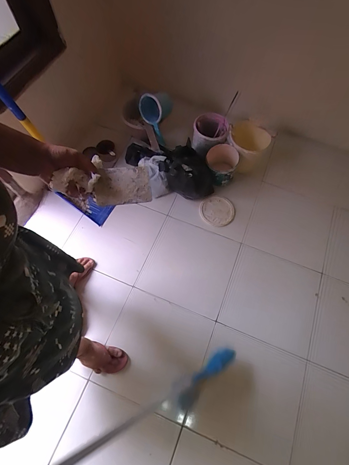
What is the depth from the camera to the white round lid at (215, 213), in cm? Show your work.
Opposite edges: (199, 211), (235, 211)
Physical span across the line of sight ≈ 18.8 cm
Span in the image = 235 − 199 = 36 px
Focal length ≈ 250 px
Depth = focal length × physical span / span in the image = 250 × 18.8 / 36 = 130.6 cm
